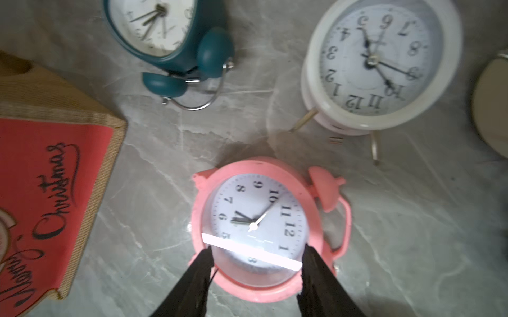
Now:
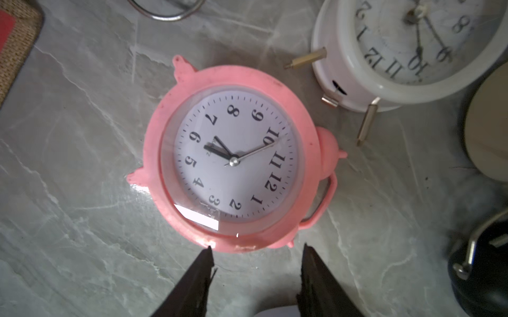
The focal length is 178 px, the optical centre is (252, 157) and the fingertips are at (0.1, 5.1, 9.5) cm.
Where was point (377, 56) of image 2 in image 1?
[356, 99]
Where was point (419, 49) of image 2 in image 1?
[387, 81]
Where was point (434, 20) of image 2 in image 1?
[389, 55]
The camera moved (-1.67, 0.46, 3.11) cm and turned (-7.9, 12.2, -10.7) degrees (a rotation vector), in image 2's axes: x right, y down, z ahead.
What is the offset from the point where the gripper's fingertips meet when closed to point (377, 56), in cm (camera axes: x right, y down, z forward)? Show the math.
Match in image 1: (356, 99)
Lens distortion: small
Without the rotation = (356, 99) rotated by (7.9, -12.2, 10.7) degrees = (324, 94)
Disparity in x = 324 − 377 = -53 px
Pixels from centre = 324 − 252 = 72 px
Depth = (focal length × move right − pixels from centre × move ahead) / disparity = (178 × (-1.67) − 72 × 3.11) / (-53) = (-297.26 − 223.92) / (-53) = -521.18 / (-53) = 9.8 cm
Right of the camera ≈ 6.9 cm
Down from the camera ≈ -5.2 cm
Offset = (right, down, depth) − fingertips = (6.9, -5.2, 9.8) − (0.1, 5.1, 9.5) = (6.8, -10.3, 0.3) cm
Between the fingers? no
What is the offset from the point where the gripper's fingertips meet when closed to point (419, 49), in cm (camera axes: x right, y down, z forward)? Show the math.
Match in image 1: (387, 81)
Lens distortion: small
Without the rotation = (387, 81) rotated by (7.9, -12.2, 10.7) degrees = (353, 85)
Disparity in x = 353 − 419 = -66 px
Pixels from centre = 353 − 252 = 101 px
Depth = (focal length × move right − pixels from centre × move ahead) / disparity = (178 × (-1.67) − 101 × 3.11) / (-66) = (-297.26 − 314.11) / (-66) = -611.37 / (-66) = 9.3 cm
Right of the camera ≈ 8.7 cm
Down from the camera ≈ -5.3 cm
Offset = (right, down, depth) − fingertips = (8.7, -5.3, 9.3) − (0.1, 5.1, 9.5) = (8.6, -10.4, -0.2) cm
Between the fingers? no
